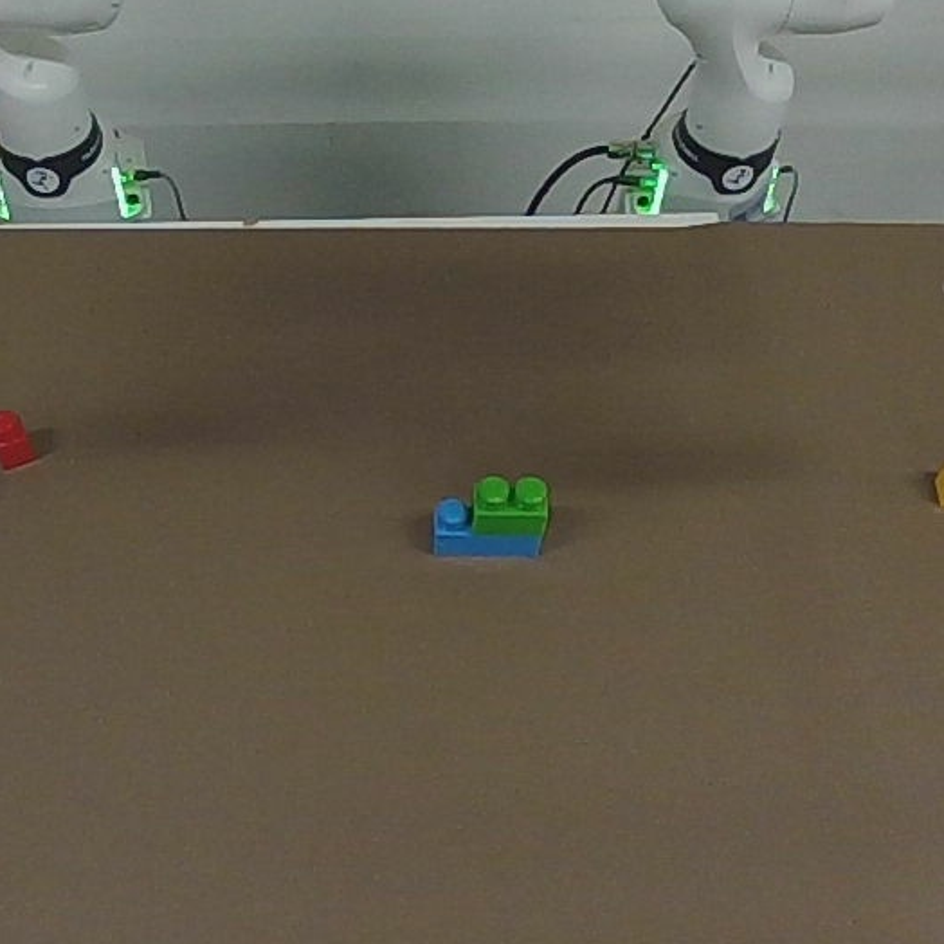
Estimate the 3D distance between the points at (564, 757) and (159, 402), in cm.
51.8
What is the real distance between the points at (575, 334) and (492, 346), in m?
0.091
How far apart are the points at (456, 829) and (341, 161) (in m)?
1.369
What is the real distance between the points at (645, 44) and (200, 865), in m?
1.469
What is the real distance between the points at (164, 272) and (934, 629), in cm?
83.4
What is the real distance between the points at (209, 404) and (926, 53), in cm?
143.4
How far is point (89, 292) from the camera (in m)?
1.178
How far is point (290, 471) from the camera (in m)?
1.052
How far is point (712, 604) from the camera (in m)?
0.980
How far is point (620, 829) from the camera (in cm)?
86.3
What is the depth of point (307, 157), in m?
1.957
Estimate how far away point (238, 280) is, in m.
1.199
